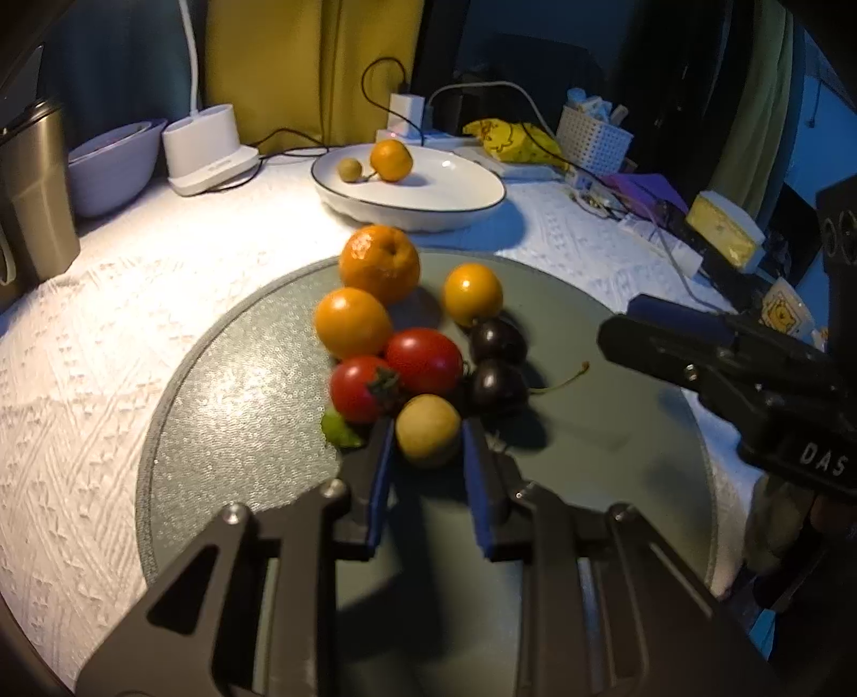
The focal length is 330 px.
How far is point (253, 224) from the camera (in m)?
0.22
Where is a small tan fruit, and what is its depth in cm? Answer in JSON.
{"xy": [427, 437], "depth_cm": 11.1}
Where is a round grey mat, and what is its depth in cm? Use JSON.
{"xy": [225, 407], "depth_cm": 12.5}
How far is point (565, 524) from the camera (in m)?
0.06
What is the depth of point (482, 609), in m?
0.09
